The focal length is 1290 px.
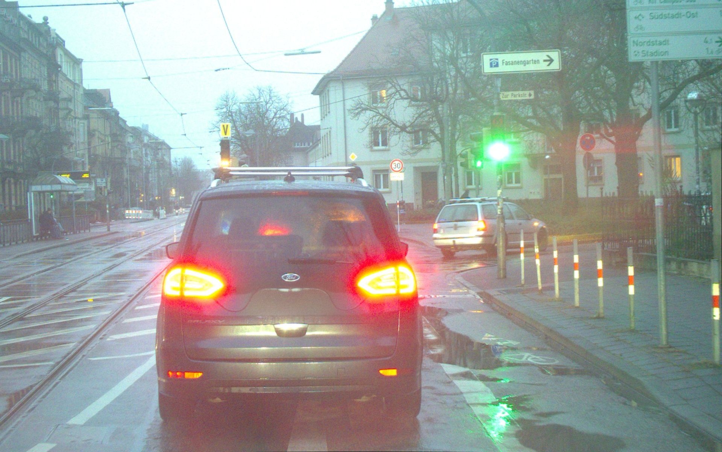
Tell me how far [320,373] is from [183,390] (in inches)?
34.1

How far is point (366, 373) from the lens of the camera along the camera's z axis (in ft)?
26.4

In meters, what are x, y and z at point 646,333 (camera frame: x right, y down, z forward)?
(3.07, 1.18, 13.76)

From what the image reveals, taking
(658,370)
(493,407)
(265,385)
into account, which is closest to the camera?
(265,385)

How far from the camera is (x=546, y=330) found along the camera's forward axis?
15.5m

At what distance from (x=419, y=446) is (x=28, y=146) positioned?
29504 millimetres

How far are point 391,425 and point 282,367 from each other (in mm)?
981

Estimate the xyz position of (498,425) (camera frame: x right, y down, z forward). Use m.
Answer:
(0.97, 1.41, 8.99)

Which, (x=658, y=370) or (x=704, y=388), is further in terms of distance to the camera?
(x=658, y=370)

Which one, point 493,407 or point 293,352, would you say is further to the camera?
point 493,407

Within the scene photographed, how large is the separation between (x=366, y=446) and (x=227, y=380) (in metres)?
0.96

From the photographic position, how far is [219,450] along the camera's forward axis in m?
8.00

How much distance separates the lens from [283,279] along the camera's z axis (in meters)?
8.07

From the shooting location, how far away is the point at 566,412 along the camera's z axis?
9.62 m

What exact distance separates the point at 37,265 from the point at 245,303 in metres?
29.1

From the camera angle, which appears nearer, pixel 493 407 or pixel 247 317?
pixel 247 317

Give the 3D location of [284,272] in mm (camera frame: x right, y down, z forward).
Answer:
(-468, 314, 8078)

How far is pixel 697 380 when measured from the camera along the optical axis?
34.5 ft

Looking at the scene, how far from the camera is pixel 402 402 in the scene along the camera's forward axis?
8.09m

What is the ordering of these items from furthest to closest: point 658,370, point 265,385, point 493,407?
point 658,370, point 493,407, point 265,385

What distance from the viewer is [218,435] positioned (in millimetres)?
8065

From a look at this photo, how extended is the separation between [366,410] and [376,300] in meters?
0.68

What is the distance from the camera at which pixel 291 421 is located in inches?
324
